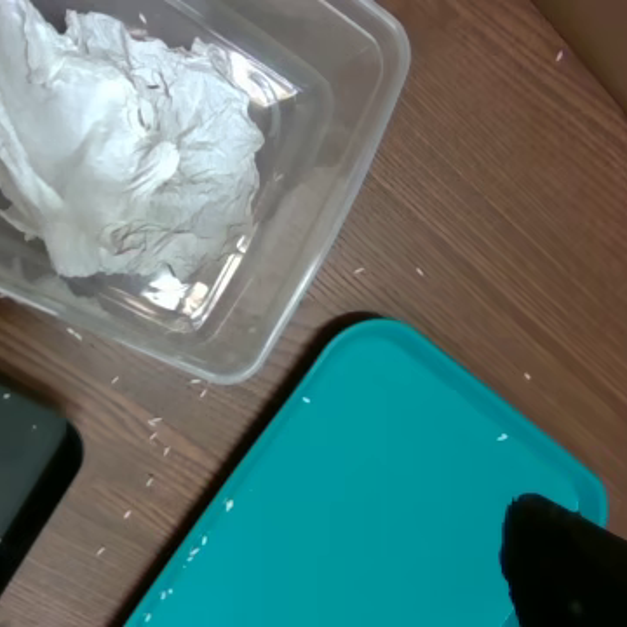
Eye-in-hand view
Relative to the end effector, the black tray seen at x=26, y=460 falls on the left.
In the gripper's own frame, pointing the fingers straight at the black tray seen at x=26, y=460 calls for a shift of 13cm left and 16cm down.
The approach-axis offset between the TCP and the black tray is 20cm.
